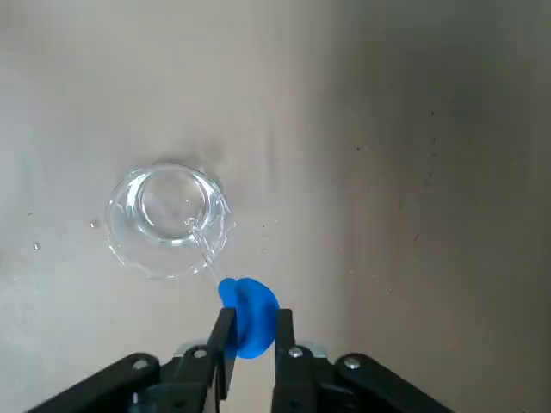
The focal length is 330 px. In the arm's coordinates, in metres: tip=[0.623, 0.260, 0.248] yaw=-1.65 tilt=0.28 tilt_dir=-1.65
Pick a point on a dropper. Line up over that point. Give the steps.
Dropper: at (207, 249)
Spot straight below the gripper: (258, 324)
Error right in the picture ≈ -0.006 m
Error up in the picture ≈ -0.021 m, after correcting for the viewing angle (in raw pixels, the point is above the landing spot)
Picture right, in the arm's axes = (cos(yaw), sin(yaw)) = (cos(-1.65), sin(-1.65)) = (-0.079, -0.997)
Picture up, in the arm's axes = (-sin(yaw), cos(yaw)) = (0.997, -0.079)
Move = error right · picture right + error up · picture up = -0.006 · (-0.079, -0.997) + (-0.021) · (0.997, -0.079) = (-0.020, 0.008) m
Goal = tip + move = (0.623, 0.260) + (-0.020, 0.008) = (0.603, 0.268) m
Length of the move = √((-0.020)² + 0.008²) = 0.022 m
Lined up before the move (within 0.02 m)? 0.022 ≥ 0.02, so no
